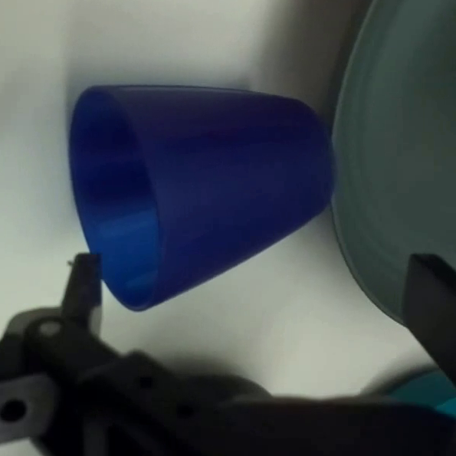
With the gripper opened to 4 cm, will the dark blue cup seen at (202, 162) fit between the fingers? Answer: Nope
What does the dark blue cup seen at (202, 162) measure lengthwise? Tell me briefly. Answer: Judging from the image, the dark blue cup seen at (202, 162) is about 9.8 cm long.
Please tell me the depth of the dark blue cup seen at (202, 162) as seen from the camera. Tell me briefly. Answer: The distance from the camera to the dark blue cup seen at (202, 162) is 17.5 cm.
